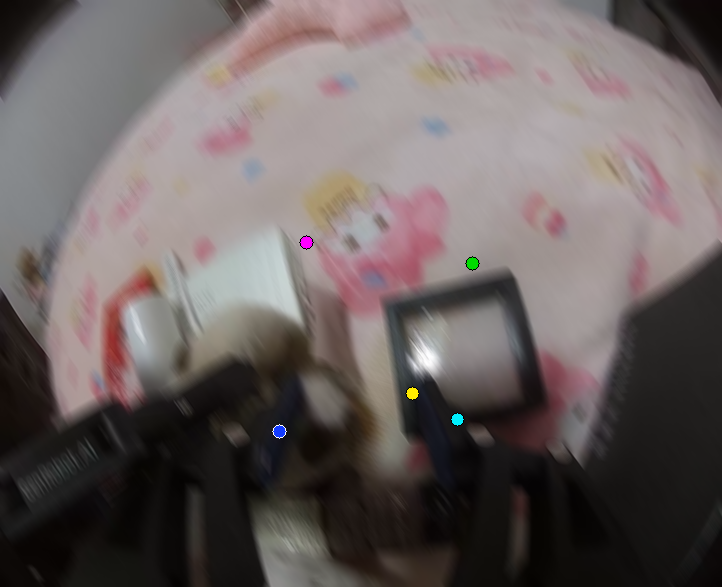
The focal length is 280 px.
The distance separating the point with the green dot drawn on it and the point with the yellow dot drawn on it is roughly 72 mm.
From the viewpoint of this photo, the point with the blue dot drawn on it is 79 mm away.
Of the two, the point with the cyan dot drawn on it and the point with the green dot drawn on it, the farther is the point with the green dot drawn on it.
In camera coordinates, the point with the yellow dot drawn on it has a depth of 126 mm.
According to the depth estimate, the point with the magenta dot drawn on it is 171 mm from the camera.
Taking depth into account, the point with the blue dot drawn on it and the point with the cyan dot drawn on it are 58 mm apart.
